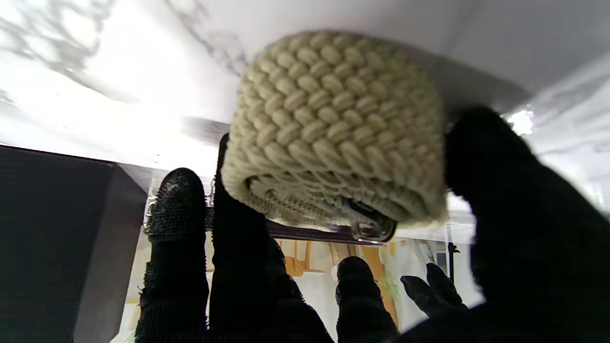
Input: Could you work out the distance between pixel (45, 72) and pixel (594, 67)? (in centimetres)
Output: Just about 15.1 cm.
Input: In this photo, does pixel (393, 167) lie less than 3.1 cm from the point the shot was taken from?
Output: nope
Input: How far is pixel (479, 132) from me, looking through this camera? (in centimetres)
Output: That's 6.8 cm.
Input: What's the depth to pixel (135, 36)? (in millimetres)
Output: About 63 mm from the camera.
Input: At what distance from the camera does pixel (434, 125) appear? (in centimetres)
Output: Its depth is about 5.9 cm.
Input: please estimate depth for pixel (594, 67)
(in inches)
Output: Maybe 2.4 in.
